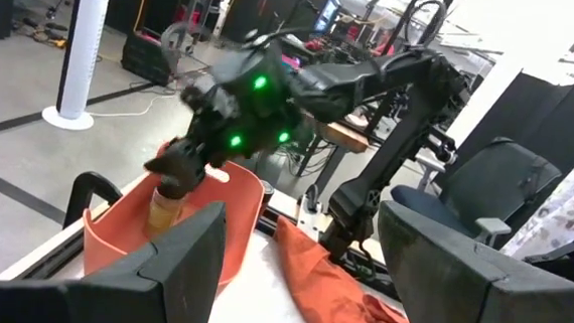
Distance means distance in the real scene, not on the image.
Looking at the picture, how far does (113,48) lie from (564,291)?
163.84 inches

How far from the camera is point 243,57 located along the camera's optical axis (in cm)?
35.3

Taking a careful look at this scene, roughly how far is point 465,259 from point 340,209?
1.846 feet

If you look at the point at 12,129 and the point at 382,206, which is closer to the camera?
the point at 382,206

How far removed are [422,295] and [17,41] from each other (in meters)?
3.693

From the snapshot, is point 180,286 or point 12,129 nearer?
point 180,286

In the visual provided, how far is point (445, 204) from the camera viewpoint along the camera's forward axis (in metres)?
2.294

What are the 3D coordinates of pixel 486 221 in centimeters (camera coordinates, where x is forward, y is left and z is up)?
(174.7, -105.4, -31.9)

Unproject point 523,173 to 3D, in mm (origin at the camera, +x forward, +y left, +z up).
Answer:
(1926, -1370, -70)

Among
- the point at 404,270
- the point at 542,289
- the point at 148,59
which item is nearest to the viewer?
the point at 542,289

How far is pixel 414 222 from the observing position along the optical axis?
0.088 meters

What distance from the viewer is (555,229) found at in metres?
2.361

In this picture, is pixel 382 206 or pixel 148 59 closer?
pixel 382 206

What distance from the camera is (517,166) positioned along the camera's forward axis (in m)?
1.995

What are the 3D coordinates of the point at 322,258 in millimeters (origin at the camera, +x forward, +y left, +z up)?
(592, -64, -175)

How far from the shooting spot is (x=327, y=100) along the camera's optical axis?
387 millimetres

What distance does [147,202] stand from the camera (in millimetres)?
537

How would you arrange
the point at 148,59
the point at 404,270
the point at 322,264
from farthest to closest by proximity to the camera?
1. the point at 148,59
2. the point at 322,264
3. the point at 404,270

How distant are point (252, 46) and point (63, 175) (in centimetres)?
174.1

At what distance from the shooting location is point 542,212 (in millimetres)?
2542

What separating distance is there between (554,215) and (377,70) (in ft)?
8.824

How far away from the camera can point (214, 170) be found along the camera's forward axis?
58.1cm

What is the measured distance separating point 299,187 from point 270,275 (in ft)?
6.614
